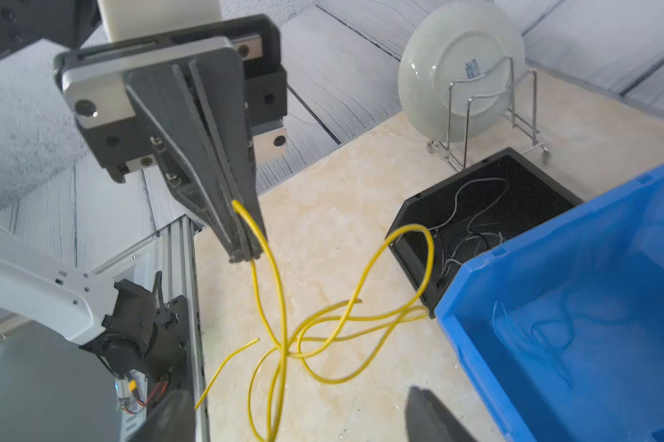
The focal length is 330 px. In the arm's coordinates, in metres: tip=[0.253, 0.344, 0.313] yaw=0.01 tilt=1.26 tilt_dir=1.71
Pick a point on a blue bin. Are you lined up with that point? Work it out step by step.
Blue bin: at (607, 323)
Where the gripper would land if it went straight down: below the image
Error right in the image ≈ 0.200 m
Error up in the image ≈ 0.119 m
Image right, in the arm's axes = (cos(yaw), sin(yaw)) = (cos(0.01), sin(0.01)) = (1.000, 0.010)
Image up, in the arm's axes = (-sin(yaw), cos(yaw)) = (-0.010, 1.000)
Move = error right × image right + error up × image up = 0.200 × (1.000, 0.010) + 0.119 × (-0.010, 1.000) = (0.199, 0.121) m
Goal = tip + move = (0.253, 0.344) + (0.199, 0.121) = (0.452, 0.465) m
Distance to move = √(0.199² + 0.121²) = 0.233 m
Lined up (within 0.02 m)? 0.233 ≥ 0.02, so no
